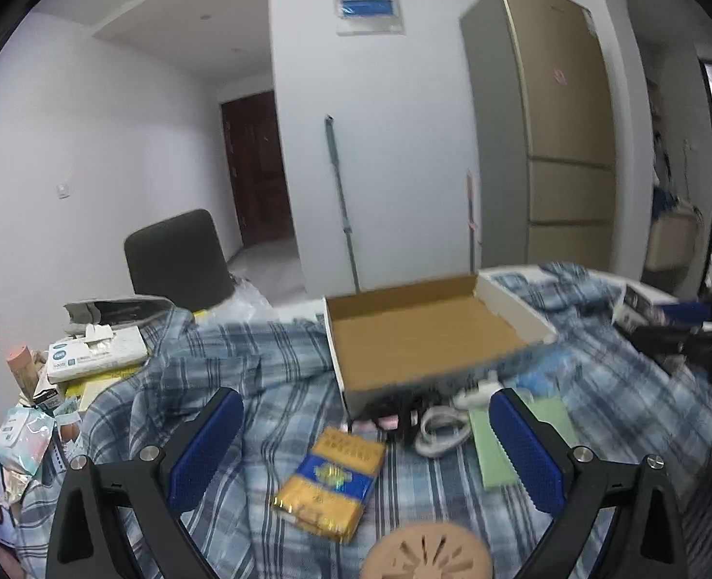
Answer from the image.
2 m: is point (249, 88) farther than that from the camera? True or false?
true

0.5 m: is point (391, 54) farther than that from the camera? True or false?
true

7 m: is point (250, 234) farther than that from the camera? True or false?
false

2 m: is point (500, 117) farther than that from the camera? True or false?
false

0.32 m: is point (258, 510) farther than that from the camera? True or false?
false

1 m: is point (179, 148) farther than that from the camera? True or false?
true

